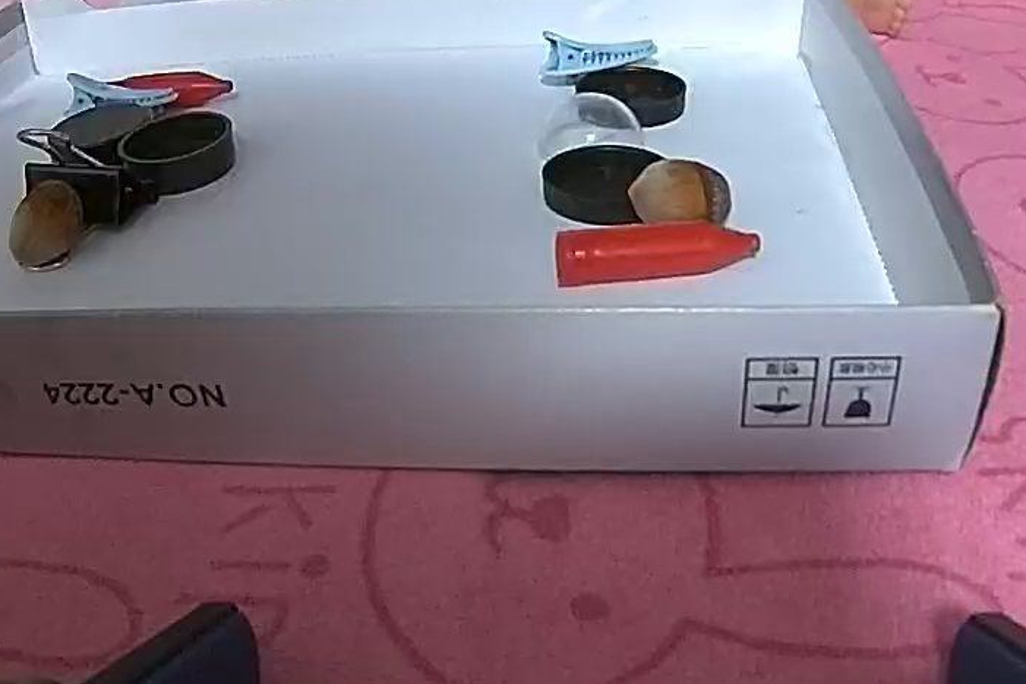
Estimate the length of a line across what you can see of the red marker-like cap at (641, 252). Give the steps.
Physical span ≈ 4.6 cm
Edge pixels: (557, 260), (758, 241)
Apparent span = sqrt((758 - 557)^2 + (260 - 241)^2) = 202 px
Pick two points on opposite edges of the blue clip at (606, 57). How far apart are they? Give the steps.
Physical span ≈ 3.4 cm
Edge pixels: (548, 57), (653, 57)
Apparent span = 653 - 548 = 105 px
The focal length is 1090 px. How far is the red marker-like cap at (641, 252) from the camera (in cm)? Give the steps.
Distance = focal length * physical span / apparent span = 1090 * 4.6 / 202 = 24.8 cm
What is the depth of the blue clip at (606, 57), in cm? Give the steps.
Distance = focal length * physical span / apparent span = 1090 * 3.4 / 105 = 35.3 cm
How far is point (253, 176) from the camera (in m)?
0.291
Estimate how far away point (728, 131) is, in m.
0.312
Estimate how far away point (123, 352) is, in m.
0.179
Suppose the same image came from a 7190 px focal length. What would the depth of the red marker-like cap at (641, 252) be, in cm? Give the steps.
Distance = focal length * physical span / apparent span = 7190 * 4.6 / 202 = 163.7 cm
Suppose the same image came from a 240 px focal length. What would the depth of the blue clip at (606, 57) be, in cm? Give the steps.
Distance = focal length * physical span / apparent span = 240 * 3.4 / 105 = 7.8 cm
